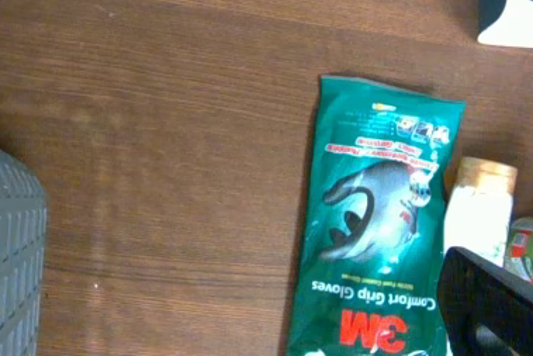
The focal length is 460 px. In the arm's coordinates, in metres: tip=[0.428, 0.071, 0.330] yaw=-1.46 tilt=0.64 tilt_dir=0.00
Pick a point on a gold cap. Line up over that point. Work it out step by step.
Gold cap: pixel (485, 175)
Going straight down, the gripper lands at: (184, 216)
Gap right in the image ≈ 0.273 m
Gap up in the image ≈ 0.040 m
Image right, in the arm's axes = (cos(yaw), sin(yaw)) = (cos(-1.46), sin(-1.46)) = (0.111, -0.994)
Image up, in the arm's axes = (-sin(yaw), cos(yaw)) = (0.994, 0.111)
Move = gap right * image right + gap up * image up = 0.273 * (0.111, -0.994) + 0.040 * (0.994, 0.111) = (0.070, -0.267) m
Target = tip + move = (0.428, 0.071) + (0.070, -0.267) = (0.498, -0.196) m
Distance to move = sqrt(0.070^2 + (-0.267)^2) = 0.276 m
Already lined up (within 0.02 m)? 0.276 >= 0.02, so no
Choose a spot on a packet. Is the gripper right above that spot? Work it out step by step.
Packet: pixel (366, 322)
Going straight down, the gripper lands at: (184, 216)
Gap right in the image ≈ 0.163 m
Gap up in the image ≈ -0.091 m
Image right, in the arm's axes = (cos(yaw), sin(yaw)) = (cos(-1.46), sin(-1.46)) = (0.111, -0.994)
Image up, in the arm's axes = (-sin(yaw), cos(yaw)) = (0.994, 0.111)
Move = gap right * image right + gap up * image up = 0.163 * (0.111, -0.994) + (-0.091) * (0.994, 0.111) = (-0.072, -0.172) m
Target = tip + move = (0.428, 0.071) + (-0.072, -0.172) = (0.356, -0.101) m
Distance to move = sqrt((-0.072)^2 + (-0.172)^2) = 0.186 m
Lined up (within 0.02 m)? 0.186 >= 0.02, so no
